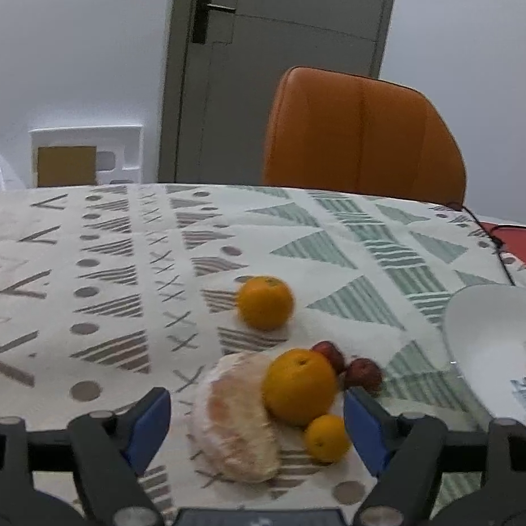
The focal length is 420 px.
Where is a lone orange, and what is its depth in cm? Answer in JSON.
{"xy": [264, 303], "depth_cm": 27.9}
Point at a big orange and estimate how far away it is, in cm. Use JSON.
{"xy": [299, 386], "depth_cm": 21.4}
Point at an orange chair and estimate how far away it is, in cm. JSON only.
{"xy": [361, 136], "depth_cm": 79.5}
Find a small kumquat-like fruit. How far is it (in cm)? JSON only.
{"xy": [326, 439], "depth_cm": 19.8}
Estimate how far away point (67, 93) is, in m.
1.356
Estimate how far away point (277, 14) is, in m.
1.371
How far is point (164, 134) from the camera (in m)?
1.554
